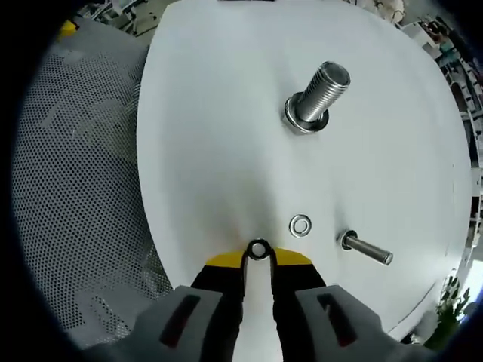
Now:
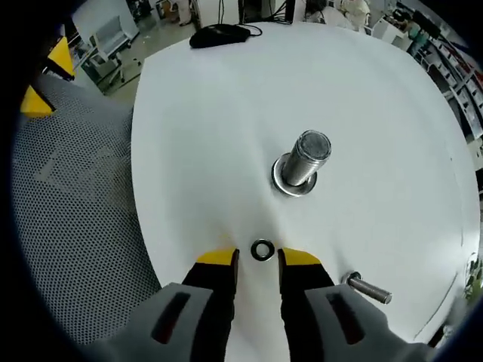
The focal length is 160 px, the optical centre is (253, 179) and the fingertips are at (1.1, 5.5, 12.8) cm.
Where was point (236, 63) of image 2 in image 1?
[259, 16]
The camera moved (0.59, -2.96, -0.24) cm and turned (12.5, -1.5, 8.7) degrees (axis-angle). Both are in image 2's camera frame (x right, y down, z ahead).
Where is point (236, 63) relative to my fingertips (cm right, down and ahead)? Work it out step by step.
In image 1: (259, 16)
Lens distortion: too large to triangulate
Estimated depth: about 18.3 cm
Right of the camera: about -2.4 cm
Down from the camera: about -16.6 cm
Offset = (right, down, depth) - fingertips = (-2.4, -16.6, 18.3) - (1.1, 5.5, 12.8) = (-3.5, -22.1, 5.5) cm
Is that point where the fingertips would close? no
